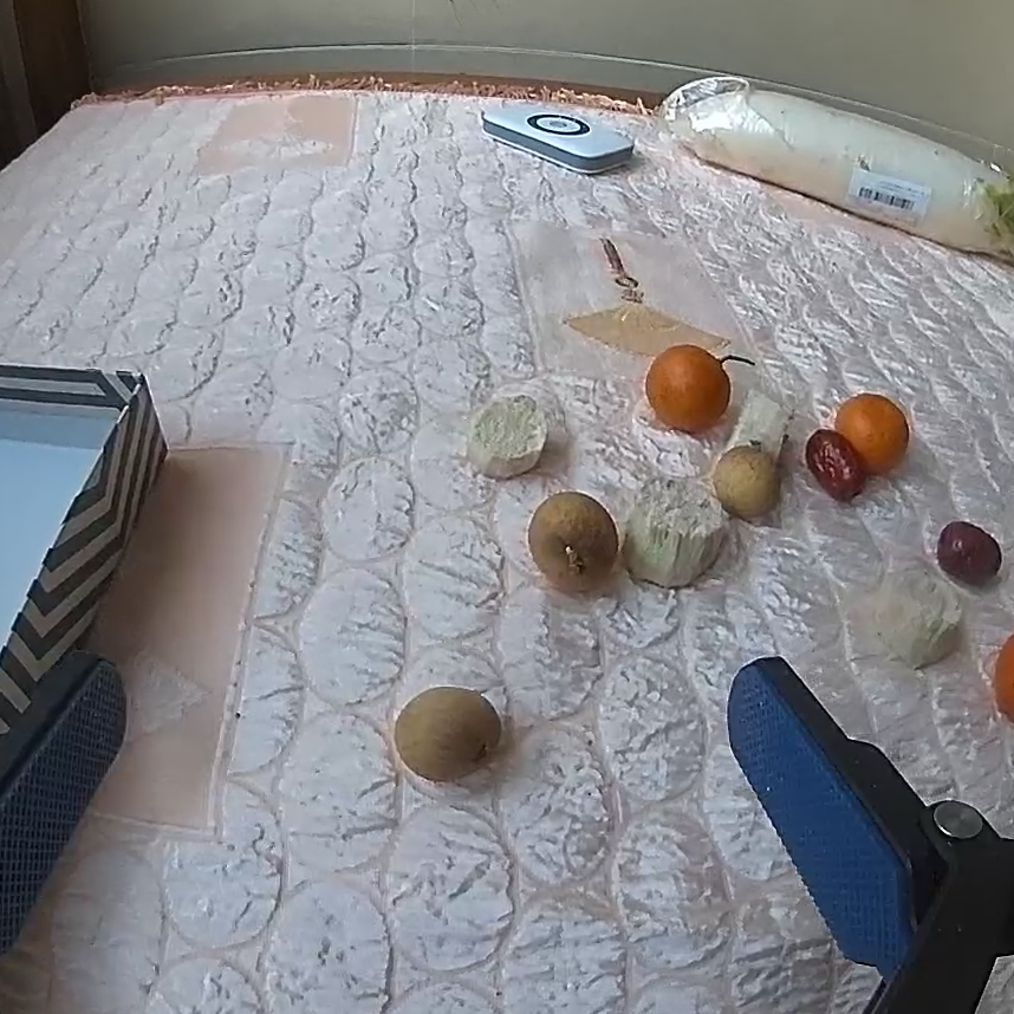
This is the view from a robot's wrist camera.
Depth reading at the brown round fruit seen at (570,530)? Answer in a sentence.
From the lens, the brown round fruit seen at (570,530) is about 8.0 inches away.
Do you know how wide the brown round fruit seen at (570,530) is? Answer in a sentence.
To fit around the brown round fruit seen at (570,530), the fingers should spread 1.0 inches.
